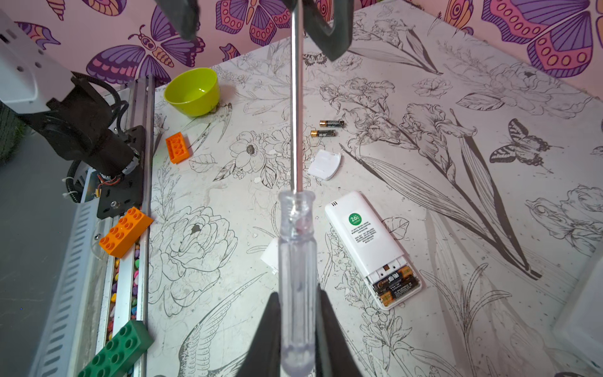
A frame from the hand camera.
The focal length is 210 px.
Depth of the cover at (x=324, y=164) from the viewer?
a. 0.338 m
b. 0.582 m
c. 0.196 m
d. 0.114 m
a. 0.338 m
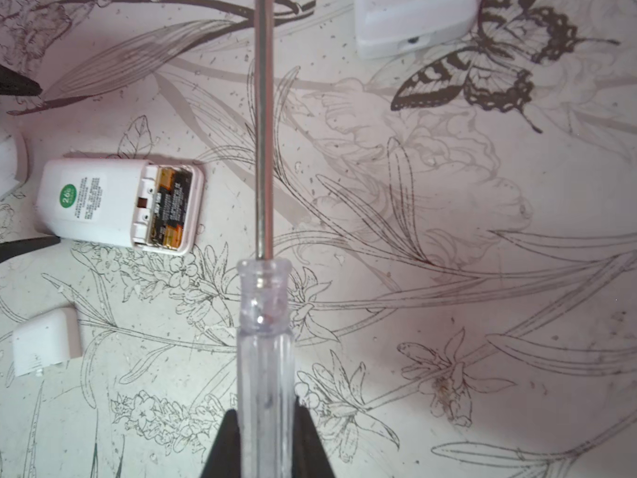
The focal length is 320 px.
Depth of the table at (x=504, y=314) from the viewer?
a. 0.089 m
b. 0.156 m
b. 0.156 m
